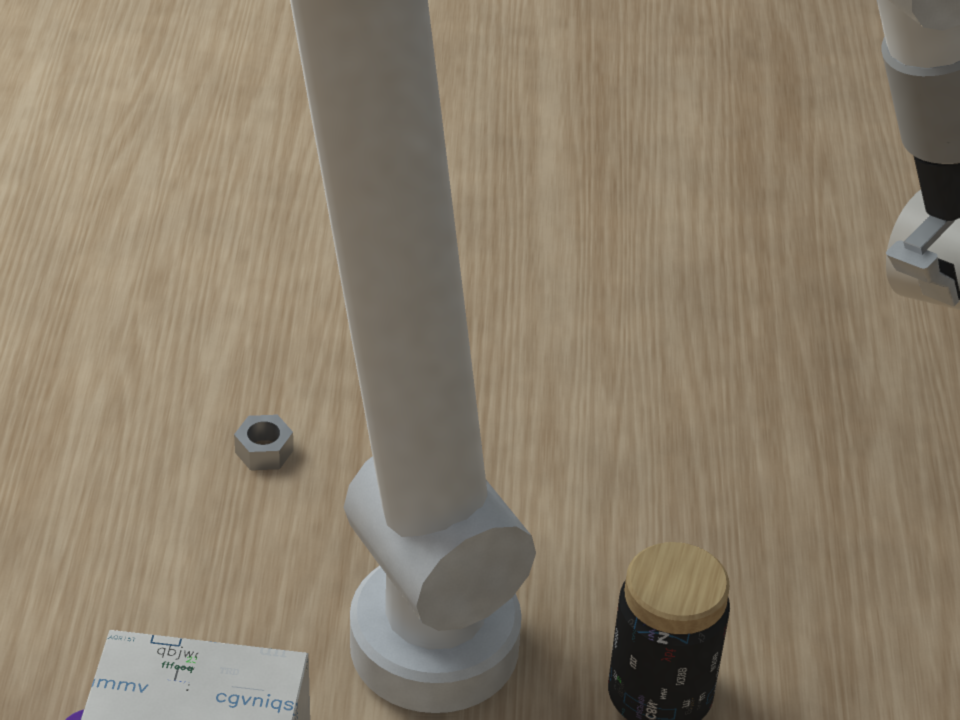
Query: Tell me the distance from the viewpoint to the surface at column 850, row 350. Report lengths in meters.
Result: Approximately 1.42 metres.
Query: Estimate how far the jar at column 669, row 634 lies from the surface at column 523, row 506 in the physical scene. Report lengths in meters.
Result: Just about 0.20 metres.
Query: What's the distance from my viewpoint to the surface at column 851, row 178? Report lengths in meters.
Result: Approximately 1.56 metres.
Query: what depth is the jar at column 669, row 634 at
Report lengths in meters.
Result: I'd estimate 1.13 metres.
